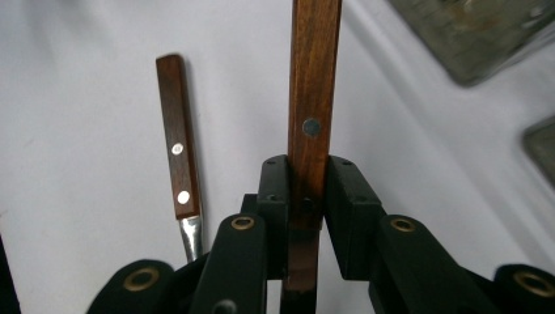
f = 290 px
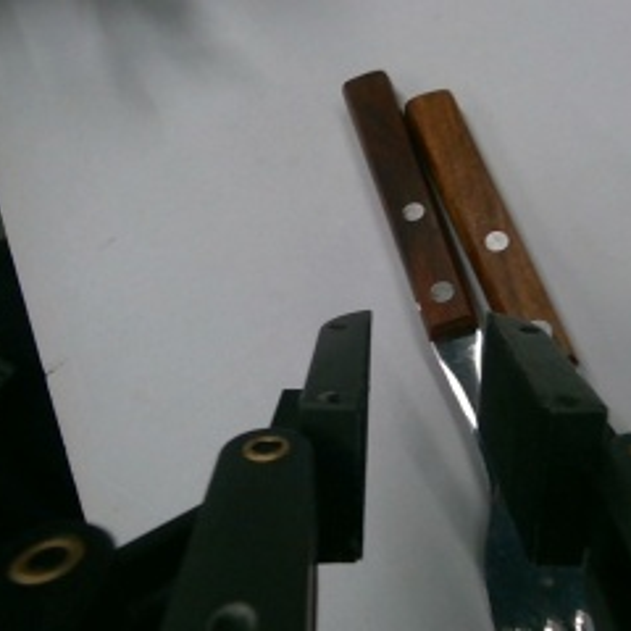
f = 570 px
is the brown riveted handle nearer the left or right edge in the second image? Right.
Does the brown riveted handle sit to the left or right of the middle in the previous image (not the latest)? Left.
